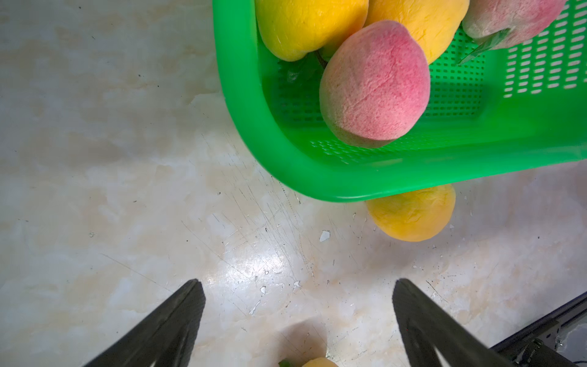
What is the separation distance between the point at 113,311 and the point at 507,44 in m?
0.451

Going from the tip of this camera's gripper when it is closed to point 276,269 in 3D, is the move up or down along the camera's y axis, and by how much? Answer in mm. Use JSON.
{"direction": "down", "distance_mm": 37}

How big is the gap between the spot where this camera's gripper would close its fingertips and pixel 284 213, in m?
0.107

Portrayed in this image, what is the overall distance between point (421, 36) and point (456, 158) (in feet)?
0.283

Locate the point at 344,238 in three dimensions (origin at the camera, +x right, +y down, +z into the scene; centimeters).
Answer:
(5.5, 6.3, 22.9)

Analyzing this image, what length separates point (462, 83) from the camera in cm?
24.8

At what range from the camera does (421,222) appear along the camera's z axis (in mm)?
173

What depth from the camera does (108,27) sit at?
14.0 cm

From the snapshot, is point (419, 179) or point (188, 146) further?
point (188, 146)

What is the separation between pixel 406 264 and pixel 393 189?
20.1 cm

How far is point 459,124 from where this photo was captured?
0.840 feet

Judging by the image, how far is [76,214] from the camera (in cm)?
14.7

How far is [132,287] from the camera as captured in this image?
0.166 meters

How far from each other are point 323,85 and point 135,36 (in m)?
0.137

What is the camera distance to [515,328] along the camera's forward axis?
38.0 centimetres

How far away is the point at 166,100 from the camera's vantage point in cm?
15.6

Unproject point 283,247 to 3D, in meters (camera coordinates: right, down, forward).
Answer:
(-0.011, 0.066, 0.205)

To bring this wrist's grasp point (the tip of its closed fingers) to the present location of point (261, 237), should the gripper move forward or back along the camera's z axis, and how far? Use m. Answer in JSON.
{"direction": "forward", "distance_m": 0.101}

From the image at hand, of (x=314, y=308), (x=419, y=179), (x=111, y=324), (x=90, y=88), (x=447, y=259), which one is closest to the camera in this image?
(x=419, y=179)

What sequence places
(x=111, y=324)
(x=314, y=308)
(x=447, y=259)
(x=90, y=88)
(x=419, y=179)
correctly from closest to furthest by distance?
1. (x=419, y=179)
2. (x=90, y=88)
3. (x=111, y=324)
4. (x=314, y=308)
5. (x=447, y=259)

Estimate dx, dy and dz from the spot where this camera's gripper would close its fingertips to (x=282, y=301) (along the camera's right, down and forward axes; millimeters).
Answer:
(-13, 70, 118)

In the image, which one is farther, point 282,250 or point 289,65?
point 282,250

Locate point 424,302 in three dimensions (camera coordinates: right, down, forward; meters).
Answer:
(0.049, 0.044, 0.077)

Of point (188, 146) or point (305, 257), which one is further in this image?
point (305, 257)

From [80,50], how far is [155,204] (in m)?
0.108

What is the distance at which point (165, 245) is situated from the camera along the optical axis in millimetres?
169

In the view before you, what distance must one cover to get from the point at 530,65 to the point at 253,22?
34.3cm
